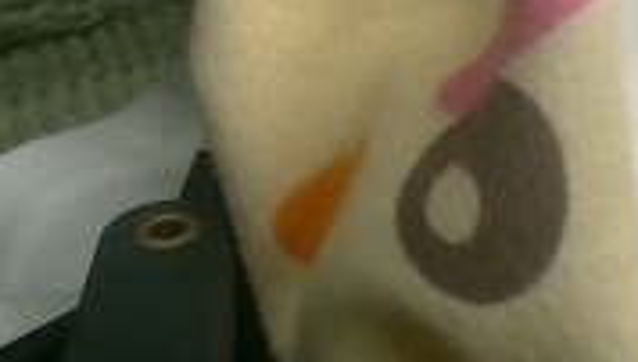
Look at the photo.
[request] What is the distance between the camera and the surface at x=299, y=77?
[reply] Around 0.074 meters
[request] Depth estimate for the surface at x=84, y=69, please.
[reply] Around 0.359 meters
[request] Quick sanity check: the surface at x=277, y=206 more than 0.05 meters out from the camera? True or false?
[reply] True
